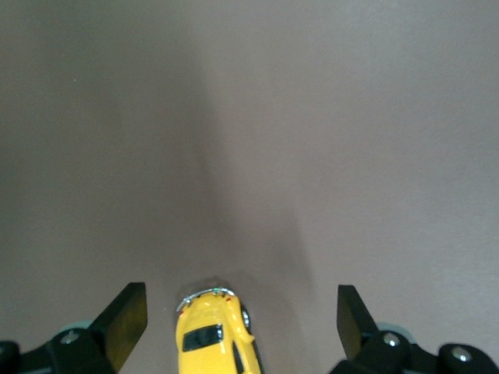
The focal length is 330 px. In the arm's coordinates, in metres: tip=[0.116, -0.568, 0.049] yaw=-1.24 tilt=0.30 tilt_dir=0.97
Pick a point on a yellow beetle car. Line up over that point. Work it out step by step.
Yellow beetle car: pixel (215, 339)
Spot straight below the gripper: (265, 271)
Offset right in the image ≈ -0.024 m
Offset up in the image ≈ -0.034 m
Image right, in the arm's axes = (cos(yaw), sin(yaw)) = (cos(-1.24), sin(-1.24)) = (0.325, -0.946)
Image up, in the arm's axes = (-sin(yaw), cos(yaw)) = (0.946, 0.325)
Move = offset right × image right + offset up × image up = -0.024 × (0.325, -0.946) + (-0.034) × (0.946, 0.325) = (-0.040, 0.012) m
Target = tip + move = (0.116, -0.568) + (-0.040, 0.012) = (0.076, -0.556) m
Length of the move = √((-0.040)² + 0.012²) = 0.042 m
Lined up to begin with (within 0.02 m)? 0.042 ≥ 0.02, so no
